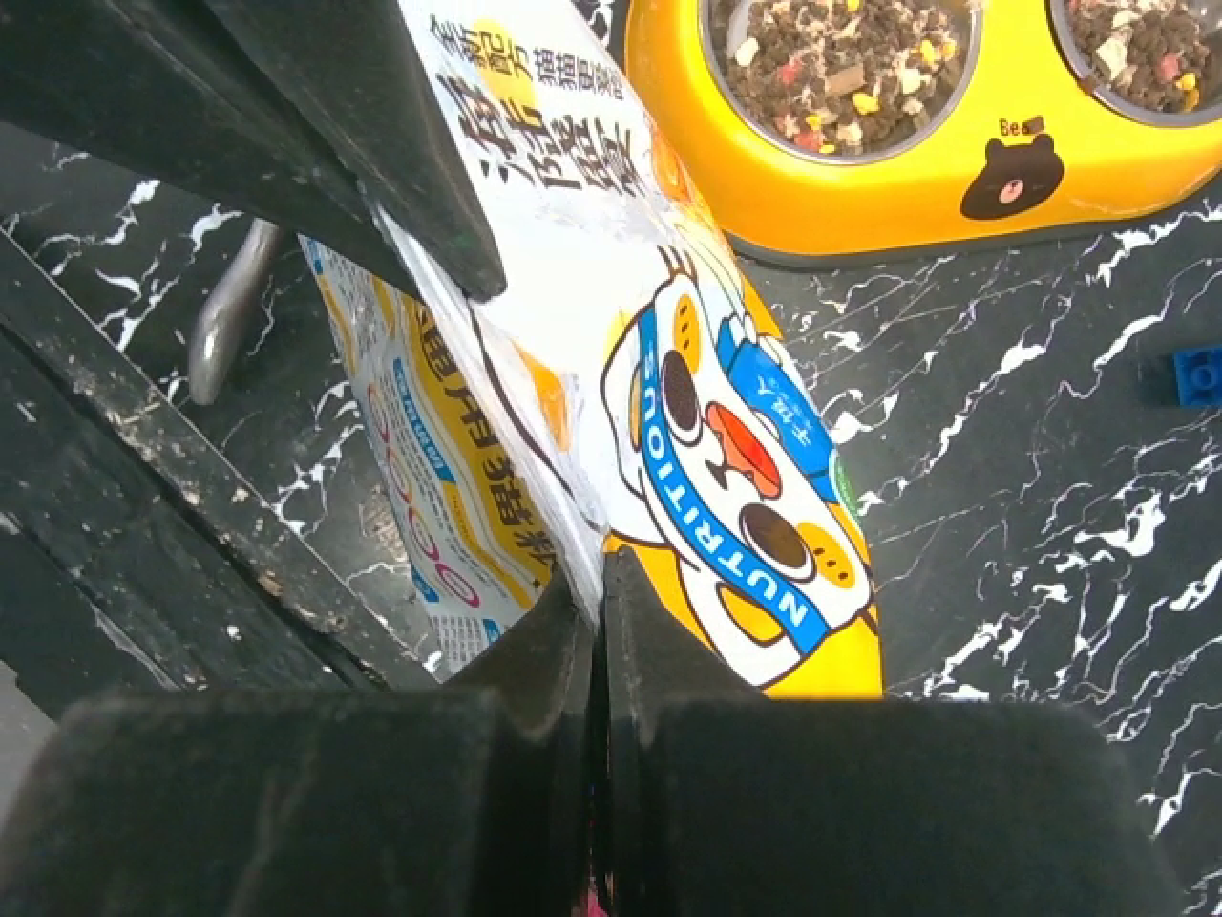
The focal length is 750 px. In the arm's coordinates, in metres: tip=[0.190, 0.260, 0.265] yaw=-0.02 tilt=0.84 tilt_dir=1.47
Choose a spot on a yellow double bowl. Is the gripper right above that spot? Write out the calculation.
Yellow double bowl: at (1033, 151)
Where the gripper would land: (566, 490)
Offset right in the picture ≈ 0.230 m
Offset up in the picture ≈ 0.172 m
Picture right, in the arm's axes = (cos(yaw), sin(yaw)) = (cos(-0.02), sin(-0.02)) = (1.000, -0.020)
Picture up, in the arm's axes = (-sin(yaw), cos(yaw)) = (0.020, 1.000)
Move = offset right · picture right + offset up · picture up = 0.230 · (1.000, -0.020) + 0.172 · (0.020, 1.000) = (0.233, 0.167) m
New position = tip + move = (0.190, 0.260) + (0.233, 0.167) = (0.423, 0.427) m
Distance to move = √(0.233² + 0.167²) = 0.287 m
Lined up (within 0.02 m)? 0.287 ≥ 0.02, so no
